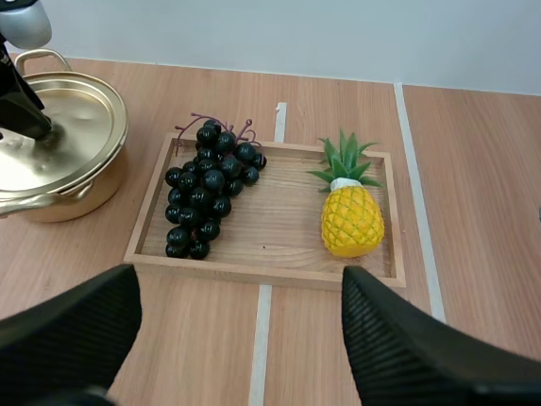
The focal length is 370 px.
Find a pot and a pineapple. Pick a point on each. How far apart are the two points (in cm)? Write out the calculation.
Pot: at (54, 178), depth ≈ 32.7 cm
Pineapple: at (351, 217), depth ≈ 32.7 cm
Offset across the image ≈ 26.9 cm
Depth offset = 32.7 - 32.7 = 0.0 cm
Total distance = sqrt(offset across the image^2 + depth offset^2) = sqrt(26.9^2 + 0.0^2) = 26.9 cm
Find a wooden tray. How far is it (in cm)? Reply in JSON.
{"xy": [270, 245], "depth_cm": 37.1}
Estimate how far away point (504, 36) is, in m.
0.460
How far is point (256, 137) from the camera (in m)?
0.462
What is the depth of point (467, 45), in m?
0.474
